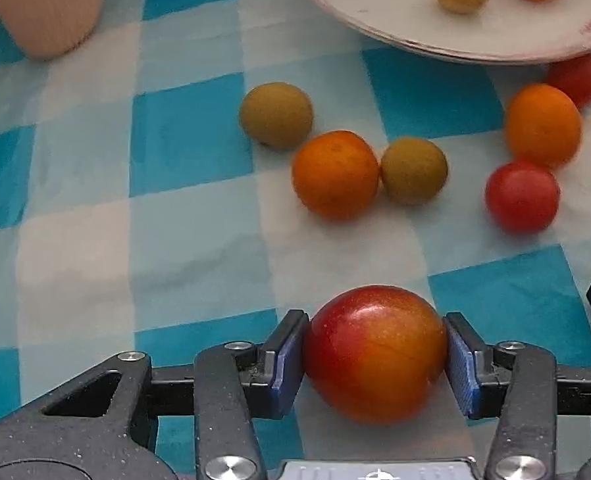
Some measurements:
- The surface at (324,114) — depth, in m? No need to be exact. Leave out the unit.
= 0.21
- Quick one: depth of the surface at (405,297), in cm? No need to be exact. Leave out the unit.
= 13
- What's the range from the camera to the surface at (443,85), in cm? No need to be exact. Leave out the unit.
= 21
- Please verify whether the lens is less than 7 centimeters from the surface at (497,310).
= no
